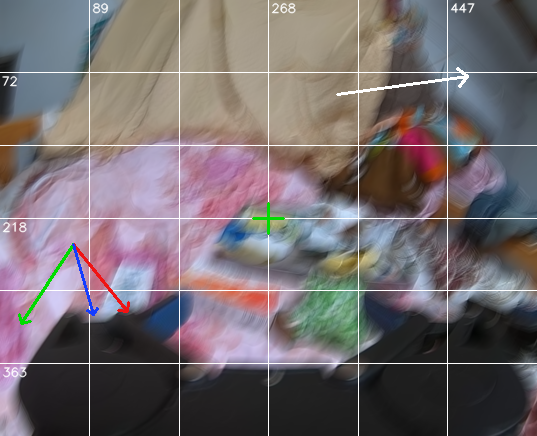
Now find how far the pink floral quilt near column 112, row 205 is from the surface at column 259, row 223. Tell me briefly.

Just about 32.5 centimetres.

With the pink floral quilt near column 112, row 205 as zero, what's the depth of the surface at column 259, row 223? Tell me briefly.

Around 20.0 centimetres, I think.

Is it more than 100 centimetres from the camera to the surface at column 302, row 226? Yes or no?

No

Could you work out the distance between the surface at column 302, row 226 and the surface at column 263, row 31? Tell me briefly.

Approximately 94.3 centimetres.

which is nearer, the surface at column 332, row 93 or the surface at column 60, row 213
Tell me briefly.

The surface at column 60, row 213 is in front.

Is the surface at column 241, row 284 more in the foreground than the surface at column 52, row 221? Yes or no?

No

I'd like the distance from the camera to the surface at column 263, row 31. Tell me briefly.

I'd estimate 93.1 centimetres.

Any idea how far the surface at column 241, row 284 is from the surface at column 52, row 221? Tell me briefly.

Somewhere around 25.7 centimetres.

